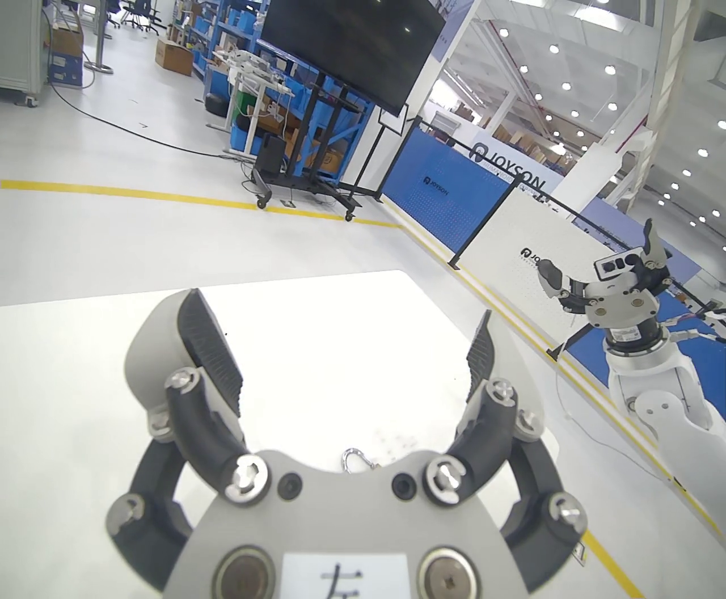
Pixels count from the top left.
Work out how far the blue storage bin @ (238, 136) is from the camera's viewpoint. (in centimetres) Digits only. 270.4
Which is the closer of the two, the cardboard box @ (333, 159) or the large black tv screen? large black tv screen
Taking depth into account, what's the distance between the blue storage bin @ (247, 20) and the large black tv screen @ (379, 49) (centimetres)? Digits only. 266.8
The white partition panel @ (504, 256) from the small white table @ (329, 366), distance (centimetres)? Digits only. 289.4
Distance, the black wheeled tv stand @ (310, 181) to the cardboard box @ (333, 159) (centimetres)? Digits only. 57.3
